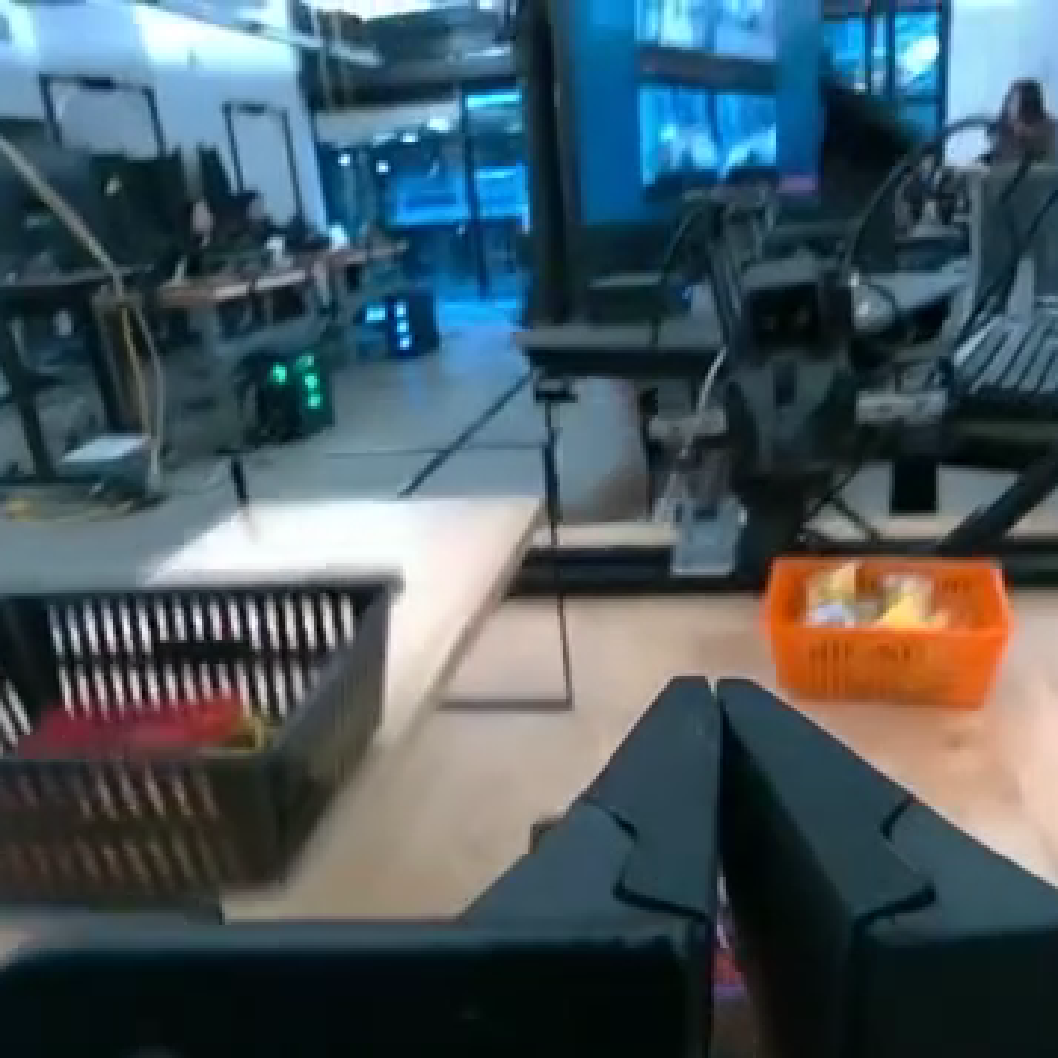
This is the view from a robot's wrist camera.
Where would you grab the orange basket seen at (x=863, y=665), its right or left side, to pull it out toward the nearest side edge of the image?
right

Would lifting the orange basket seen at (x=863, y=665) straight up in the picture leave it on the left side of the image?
no

